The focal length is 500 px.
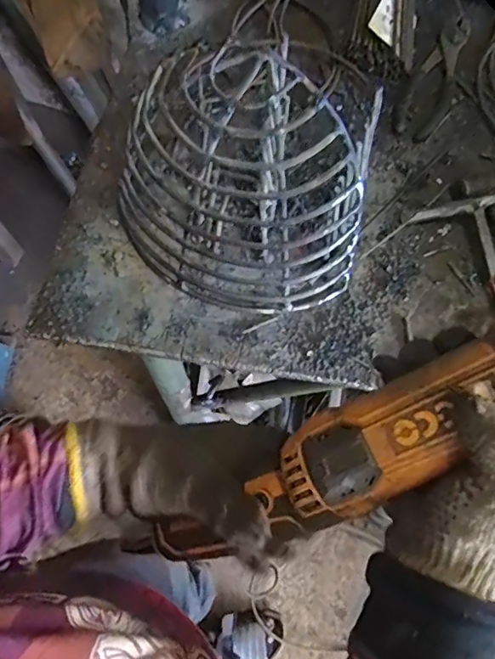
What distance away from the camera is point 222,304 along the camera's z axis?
18.45 inches

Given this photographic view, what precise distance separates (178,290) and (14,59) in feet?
4.146

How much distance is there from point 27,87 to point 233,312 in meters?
1.348

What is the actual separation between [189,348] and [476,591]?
0.914 feet

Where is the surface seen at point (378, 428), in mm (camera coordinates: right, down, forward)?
(75, 57, 288)

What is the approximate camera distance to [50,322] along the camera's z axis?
1.480ft

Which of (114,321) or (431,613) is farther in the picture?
(114,321)

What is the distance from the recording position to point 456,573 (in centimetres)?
26.9

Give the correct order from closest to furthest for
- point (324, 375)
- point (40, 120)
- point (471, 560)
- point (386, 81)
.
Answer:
point (471, 560)
point (324, 375)
point (386, 81)
point (40, 120)

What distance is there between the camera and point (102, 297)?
0.467 metres

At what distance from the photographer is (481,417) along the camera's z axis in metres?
0.246

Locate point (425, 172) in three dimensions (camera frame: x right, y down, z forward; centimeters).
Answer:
(19.0, -16.7, 53.5)

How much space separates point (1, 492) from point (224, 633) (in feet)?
3.226

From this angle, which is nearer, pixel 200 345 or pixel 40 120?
pixel 200 345

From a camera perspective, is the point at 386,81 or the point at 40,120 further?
the point at 40,120

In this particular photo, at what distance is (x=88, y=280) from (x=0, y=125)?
827mm

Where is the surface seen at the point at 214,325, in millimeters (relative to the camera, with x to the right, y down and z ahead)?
(-30, -3, 459)

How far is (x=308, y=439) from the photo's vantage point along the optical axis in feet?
1.038

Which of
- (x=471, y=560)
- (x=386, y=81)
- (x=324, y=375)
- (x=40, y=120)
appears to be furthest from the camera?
(x=40, y=120)

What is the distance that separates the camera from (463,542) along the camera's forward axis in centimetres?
26.2

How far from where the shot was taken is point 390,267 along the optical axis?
0.489m

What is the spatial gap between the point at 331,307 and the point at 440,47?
0.366 meters

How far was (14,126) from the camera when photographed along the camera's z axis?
111.6 cm
